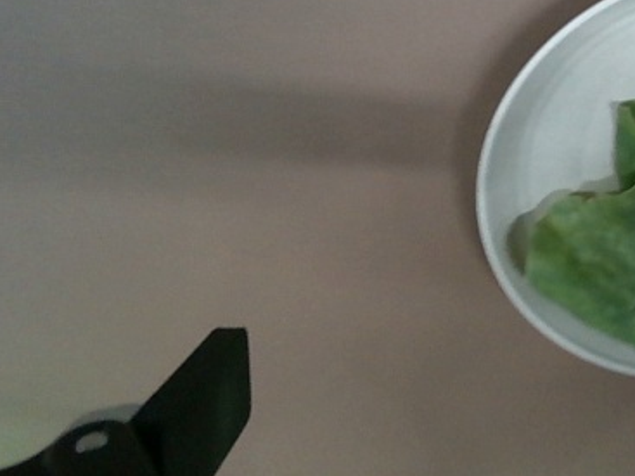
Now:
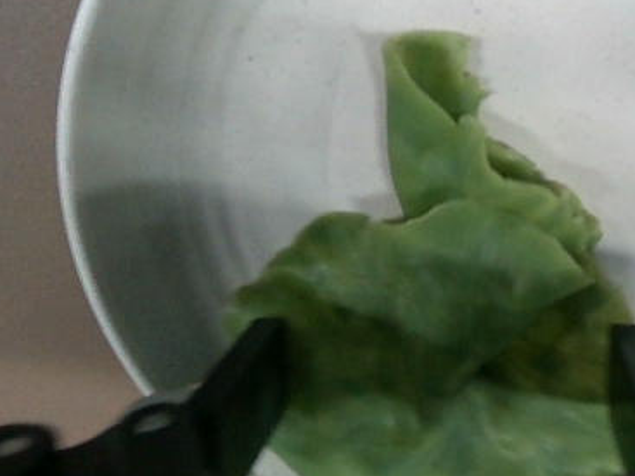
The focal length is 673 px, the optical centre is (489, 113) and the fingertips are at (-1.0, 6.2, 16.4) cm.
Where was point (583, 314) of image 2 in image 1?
out of view
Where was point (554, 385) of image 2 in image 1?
out of view
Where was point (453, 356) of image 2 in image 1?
out of view
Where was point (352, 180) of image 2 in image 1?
[594, 173]
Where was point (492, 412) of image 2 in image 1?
out of view
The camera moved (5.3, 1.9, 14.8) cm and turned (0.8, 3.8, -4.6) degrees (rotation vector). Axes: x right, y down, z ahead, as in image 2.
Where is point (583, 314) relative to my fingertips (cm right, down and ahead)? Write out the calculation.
Same point in image 1: out of view, so can't triangulate
Estimated depth ~ 14.6 cm
Right of the camera = (x - centre x) * depth / focal length = (583 - 489) * 14.6 / 673 = 2.0 cm
Down from the camera = (y - centre y) * depth / focal length = (314 - 113) * 14.6 / 673 = 4.4 cm
From the fingertips = (right, down, depth) - fingertips = (2.0, 4.4, 14.6) - (-1.0, 6.2, 16.4) = (3.0, -1.8, -1.8) cm
Is that point where the fingertips would close? no
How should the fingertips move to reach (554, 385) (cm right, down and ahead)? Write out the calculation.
Same point in image 1: out of view, so can't triangulate
Estimated depth ~ 14.5 cm
Right of the camera = (x - centre x) * depth / focal length = (554 - 489) * 14.5 / 673 = 1.4 cm
Down from the camera = (y - centre y) * depth / focal length = (385 - 113) * 14.5 / 673 = 5.9 cm
From the fingertips = (right, down, depth) - fingertips = (1.4, 5.9, 14.5) - (-1.0, 6.2, 16.4) = (2.4, -0.3, -1.9) cm
Is that point where the fingertips would close? maybe
